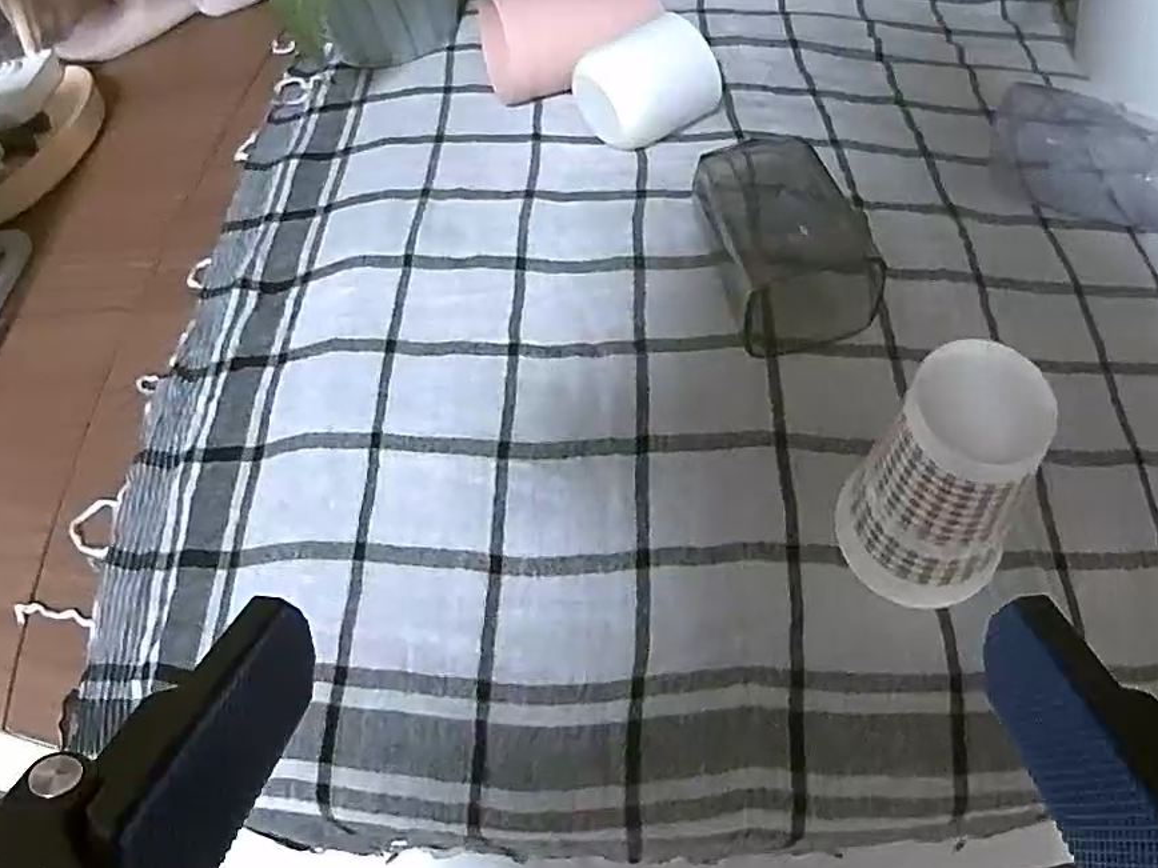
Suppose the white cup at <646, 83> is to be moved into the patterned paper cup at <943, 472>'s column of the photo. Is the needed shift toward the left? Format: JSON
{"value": "no"}
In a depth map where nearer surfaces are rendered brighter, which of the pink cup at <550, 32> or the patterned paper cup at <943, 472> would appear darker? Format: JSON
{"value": "the pink cup"}
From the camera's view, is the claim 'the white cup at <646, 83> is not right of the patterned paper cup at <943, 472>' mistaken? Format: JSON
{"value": "no"}
